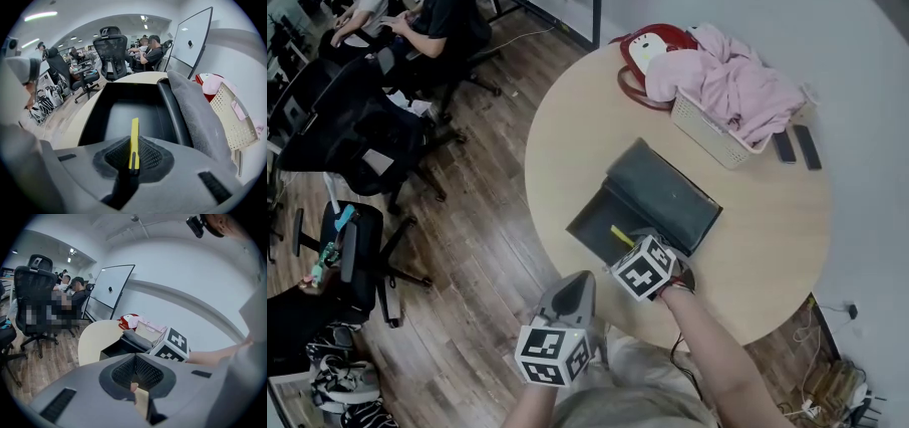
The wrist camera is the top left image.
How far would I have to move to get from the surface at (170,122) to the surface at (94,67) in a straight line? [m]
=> About 1.322 m.
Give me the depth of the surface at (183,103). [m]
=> About 0.078 m.
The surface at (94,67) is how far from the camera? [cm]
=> About 91.5 cm.
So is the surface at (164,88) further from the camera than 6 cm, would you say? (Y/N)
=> Y.
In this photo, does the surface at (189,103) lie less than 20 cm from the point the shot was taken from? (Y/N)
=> Y.
